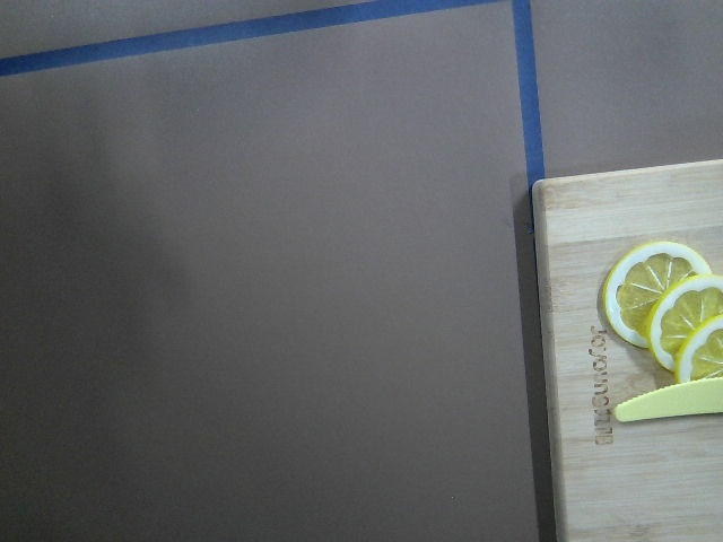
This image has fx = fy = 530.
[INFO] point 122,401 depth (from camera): 32 centimeters.
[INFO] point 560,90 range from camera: 29 centimeters.
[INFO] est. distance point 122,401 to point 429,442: 19 centimeters.
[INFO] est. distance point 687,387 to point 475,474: 13 centimeters.
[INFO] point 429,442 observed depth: 32 centimeters.
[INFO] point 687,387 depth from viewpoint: 28 centimeters.
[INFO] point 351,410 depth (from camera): 32 centimeters.
